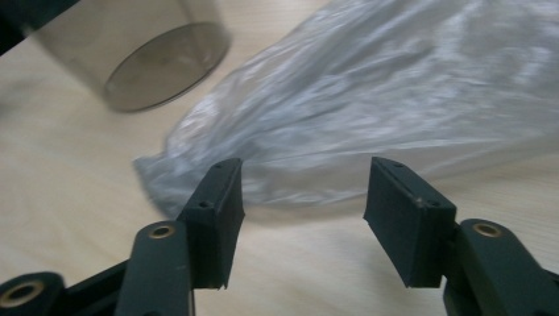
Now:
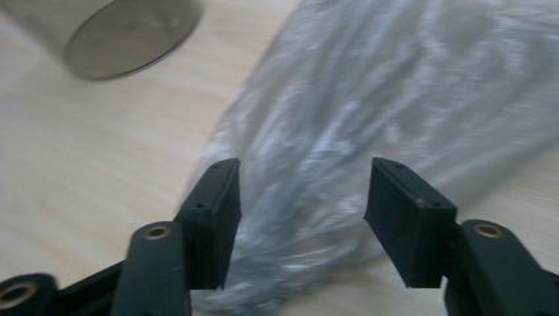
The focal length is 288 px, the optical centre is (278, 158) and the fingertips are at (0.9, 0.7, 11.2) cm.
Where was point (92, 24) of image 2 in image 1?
[130, 62]
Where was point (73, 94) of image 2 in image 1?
[109, 127]
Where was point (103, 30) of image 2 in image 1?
[139, 67]
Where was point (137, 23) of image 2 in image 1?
[171, 56]
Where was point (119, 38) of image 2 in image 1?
[153, 72]
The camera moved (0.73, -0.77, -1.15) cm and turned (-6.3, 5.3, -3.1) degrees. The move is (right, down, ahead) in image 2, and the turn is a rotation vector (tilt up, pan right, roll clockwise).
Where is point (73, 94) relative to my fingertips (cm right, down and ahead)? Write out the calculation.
Same point in image 1: (109, 127)
Lens distortion: small
With the camera's turn undone = (109, 127) rotated by (6.3, -5.3, 3.1) degrees = (70, 81)
Parallax in y = 81 − 94 = -13 px
Pixels from centre = 81 − 158 = -77 px
Depth = (focal length × move down − pixels from centre × move ahead) ÷ parallax = (288 × (-0.77) − (-77) × (-1.15)) ÷ (-13) = (-221.76 − 88.55) ÷ (-13) = -310.31 ÷ (-13) = 23.9 cm
Right of the camera ≈ -17.3 cm
Down from the camera ≈ -5.4 cm
From the fingertips = (right, down, depth) − fingertips = (-17.3, -5.4, 23.9) − (0.9, 0.7, 11.2) = (-18.2, -6.1, 12.7) cm
Would the fingertips close on that exact spot? no
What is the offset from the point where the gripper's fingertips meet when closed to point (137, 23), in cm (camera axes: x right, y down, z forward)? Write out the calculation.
Same point in image 1: (171, 56)
Lens distortion: small, but there's too little parallax to triangulate reliably
Depth by eye ≈ 24.1 cm
Right of the camera ≈ -11.9 cm
Down from the camera ≈ -11.5 cm
From the fingertips = (right, down, depth) − fingertips = (-11.9, -11.5, 24.1) − (0.9, 0.7, 11.2) = (-12.8, -12.2, 12.9) cm
Would the fingertips close on that exact spot? no
